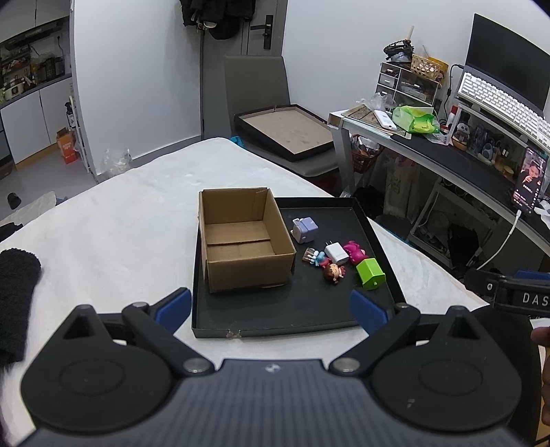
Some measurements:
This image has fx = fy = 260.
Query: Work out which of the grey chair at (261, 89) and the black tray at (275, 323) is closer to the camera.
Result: The black tray
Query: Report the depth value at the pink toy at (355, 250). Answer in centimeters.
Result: Approx. 53.0 centimeters
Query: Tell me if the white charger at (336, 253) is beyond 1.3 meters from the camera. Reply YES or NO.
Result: NO
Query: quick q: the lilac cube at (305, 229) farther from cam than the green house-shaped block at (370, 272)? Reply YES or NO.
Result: YES
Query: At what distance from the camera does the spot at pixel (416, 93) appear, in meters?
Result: Approx. 0.670 meters
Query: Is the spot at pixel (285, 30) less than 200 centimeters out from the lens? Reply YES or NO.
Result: YES
